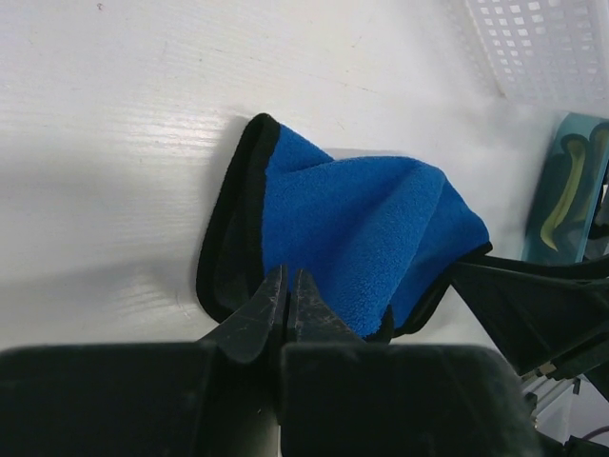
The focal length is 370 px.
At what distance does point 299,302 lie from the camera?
10.3 centimetres

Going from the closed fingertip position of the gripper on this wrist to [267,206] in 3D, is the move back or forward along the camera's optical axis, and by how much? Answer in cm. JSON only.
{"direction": "forward", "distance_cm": 5.0}

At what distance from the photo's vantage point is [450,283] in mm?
271

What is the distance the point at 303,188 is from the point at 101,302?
0.115m

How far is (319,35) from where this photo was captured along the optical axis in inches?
8.72

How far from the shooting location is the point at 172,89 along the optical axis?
174mm

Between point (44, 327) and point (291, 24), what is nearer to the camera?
point (44, 327)

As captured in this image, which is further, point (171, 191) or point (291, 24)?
point (291, 24)

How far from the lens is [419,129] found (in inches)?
11.62

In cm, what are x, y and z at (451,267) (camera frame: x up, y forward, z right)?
(-2.4, 26.9, 10.5)

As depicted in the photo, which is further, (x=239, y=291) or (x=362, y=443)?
(x=239, y=291)

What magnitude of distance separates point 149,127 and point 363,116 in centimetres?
14.2

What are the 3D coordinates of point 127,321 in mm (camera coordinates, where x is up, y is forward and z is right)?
(-42, 176, -86)

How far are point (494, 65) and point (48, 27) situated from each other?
34.9 cm

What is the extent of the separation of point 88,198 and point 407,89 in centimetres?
22.9

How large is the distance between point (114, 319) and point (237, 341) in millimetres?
123

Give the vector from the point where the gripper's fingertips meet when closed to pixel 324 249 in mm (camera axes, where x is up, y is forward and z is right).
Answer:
(7, 69, 16)

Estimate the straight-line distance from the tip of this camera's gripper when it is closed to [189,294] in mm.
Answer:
73

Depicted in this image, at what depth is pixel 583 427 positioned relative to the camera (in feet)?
2.247

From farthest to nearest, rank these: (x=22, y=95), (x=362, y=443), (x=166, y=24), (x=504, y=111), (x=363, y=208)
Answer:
(x=504, y=111), (x=363, y=208), (x=166, y=24), (x=22, y=95), (x=362, y=443)

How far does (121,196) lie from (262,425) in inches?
5.41

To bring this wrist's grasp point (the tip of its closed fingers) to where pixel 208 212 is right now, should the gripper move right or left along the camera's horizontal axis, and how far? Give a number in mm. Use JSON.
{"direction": "left", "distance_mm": 45}

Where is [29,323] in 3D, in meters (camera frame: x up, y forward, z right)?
(-0.037, 0.152, -0.115)

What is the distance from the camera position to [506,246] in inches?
16.92

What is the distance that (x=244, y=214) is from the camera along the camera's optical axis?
196 millimetres

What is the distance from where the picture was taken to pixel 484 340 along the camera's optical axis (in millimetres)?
431

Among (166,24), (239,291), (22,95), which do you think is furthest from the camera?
(239,291)
